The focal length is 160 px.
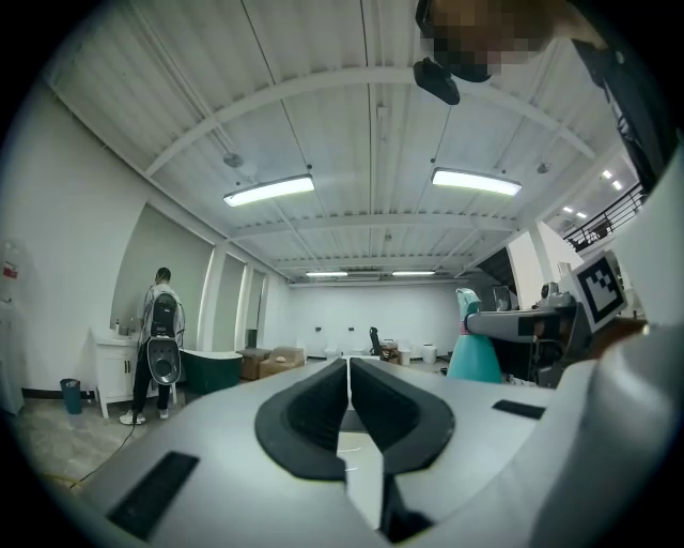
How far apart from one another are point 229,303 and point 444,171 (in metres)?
4.139

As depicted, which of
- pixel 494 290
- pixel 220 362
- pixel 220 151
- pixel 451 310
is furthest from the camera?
pixel 451 310

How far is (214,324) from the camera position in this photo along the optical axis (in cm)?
252.5

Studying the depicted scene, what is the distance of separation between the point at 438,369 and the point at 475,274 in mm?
3331

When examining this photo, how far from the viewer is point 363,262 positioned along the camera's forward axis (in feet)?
13.261

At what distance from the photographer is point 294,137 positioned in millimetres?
1253

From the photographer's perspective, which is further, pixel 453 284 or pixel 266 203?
pixel 453 284

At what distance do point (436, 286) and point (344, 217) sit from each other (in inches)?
151.91

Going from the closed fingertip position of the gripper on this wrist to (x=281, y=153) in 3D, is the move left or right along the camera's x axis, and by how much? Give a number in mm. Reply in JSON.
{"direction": "left", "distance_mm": 670}

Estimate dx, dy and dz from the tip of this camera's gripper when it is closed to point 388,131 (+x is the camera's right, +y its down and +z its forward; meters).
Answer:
(0.409, -1.404, 1.068)

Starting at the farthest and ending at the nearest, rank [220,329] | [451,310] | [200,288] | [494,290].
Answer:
[451,310], [494,290], [220,329], [200,288]

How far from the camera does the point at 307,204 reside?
2.256 meters

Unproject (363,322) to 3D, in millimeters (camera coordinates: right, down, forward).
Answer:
(600, 1412, 4688)

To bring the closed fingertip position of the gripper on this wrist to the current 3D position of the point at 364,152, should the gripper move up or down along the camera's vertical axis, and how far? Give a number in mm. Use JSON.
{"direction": "up", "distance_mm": 1333}

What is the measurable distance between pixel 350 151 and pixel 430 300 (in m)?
4.590

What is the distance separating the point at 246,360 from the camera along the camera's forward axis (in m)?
2.501

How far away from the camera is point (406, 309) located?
4.621 metres

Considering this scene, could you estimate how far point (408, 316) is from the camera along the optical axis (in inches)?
180.08

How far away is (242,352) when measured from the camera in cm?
268.1

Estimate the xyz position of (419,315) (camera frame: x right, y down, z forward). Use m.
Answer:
(2.286, 1.200, 4.540)

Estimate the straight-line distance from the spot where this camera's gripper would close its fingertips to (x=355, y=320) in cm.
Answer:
481.0

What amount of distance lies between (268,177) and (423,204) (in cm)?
216.7

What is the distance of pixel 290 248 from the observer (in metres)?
3.652

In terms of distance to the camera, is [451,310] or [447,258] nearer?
[447,258]

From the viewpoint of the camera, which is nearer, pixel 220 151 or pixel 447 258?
pixel 220 151

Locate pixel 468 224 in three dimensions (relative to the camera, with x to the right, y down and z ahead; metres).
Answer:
(2.054, -0.846, 2.201)

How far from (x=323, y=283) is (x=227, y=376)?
3499 mm
